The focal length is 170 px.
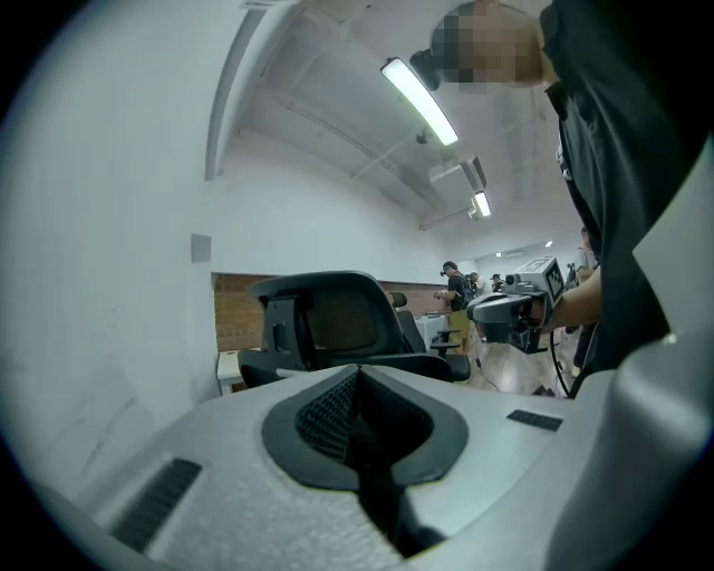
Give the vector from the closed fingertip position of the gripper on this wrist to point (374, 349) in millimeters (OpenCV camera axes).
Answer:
(19, 70, 181)

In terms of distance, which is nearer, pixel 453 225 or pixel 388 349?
pixel 388 349

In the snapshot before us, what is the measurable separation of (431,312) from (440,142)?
3.51 meters

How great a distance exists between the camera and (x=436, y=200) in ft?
11.80

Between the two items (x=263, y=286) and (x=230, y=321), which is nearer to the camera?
(x=263, y=286)

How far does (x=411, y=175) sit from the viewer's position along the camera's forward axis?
9.264 ft

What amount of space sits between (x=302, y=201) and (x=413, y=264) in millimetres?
2504

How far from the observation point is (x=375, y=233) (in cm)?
273.9

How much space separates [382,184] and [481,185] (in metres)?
1.79

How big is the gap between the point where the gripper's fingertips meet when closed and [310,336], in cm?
21.1

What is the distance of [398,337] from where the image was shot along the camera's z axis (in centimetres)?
29.7

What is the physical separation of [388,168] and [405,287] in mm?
2169

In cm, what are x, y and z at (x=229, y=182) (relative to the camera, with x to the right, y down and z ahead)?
(-126.4, -96.8, 126.0)

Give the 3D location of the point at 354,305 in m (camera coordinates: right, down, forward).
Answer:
(-0.009, 0.041, 0.290)

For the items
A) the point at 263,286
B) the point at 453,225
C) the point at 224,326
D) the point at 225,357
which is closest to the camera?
the point at 263,286

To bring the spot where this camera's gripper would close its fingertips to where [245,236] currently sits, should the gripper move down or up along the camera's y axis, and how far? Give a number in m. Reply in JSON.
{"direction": "up", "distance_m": 0.467}

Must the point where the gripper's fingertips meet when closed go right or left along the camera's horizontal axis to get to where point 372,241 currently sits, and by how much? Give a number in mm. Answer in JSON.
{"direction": "right", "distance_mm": 197}

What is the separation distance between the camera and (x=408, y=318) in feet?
5.78

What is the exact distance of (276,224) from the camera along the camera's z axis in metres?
1.59

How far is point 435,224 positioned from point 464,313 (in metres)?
2.51

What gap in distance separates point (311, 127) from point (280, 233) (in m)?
1.44

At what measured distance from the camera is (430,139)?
162.9cm

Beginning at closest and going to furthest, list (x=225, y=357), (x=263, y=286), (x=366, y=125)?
(x=263, y=286) < (x=225, y=357) < (x=366, y=125)

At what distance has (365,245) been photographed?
251.4cm

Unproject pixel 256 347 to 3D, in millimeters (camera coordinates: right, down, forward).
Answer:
(-951, 609, 1357)

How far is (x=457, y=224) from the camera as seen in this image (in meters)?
4.80

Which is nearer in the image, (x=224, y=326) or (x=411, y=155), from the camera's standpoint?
(x=224, y=326)
